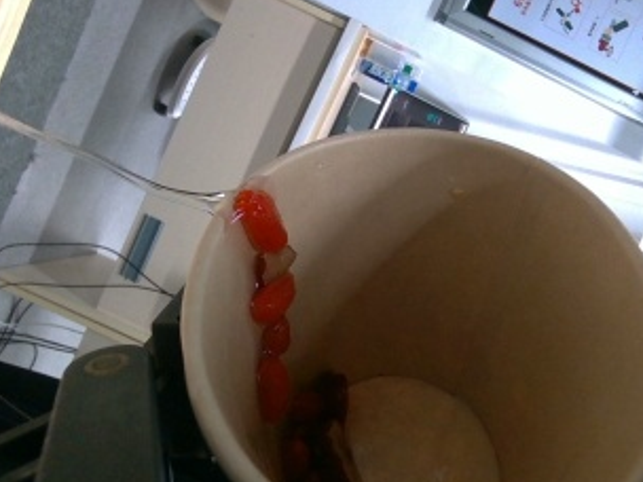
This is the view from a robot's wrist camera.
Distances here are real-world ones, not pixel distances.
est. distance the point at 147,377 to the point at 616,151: 1.6 m
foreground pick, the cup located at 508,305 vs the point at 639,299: The point at 639,299
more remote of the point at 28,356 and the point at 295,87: The point at 28,356
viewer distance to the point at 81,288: 1.5 m
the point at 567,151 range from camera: 1.5 m
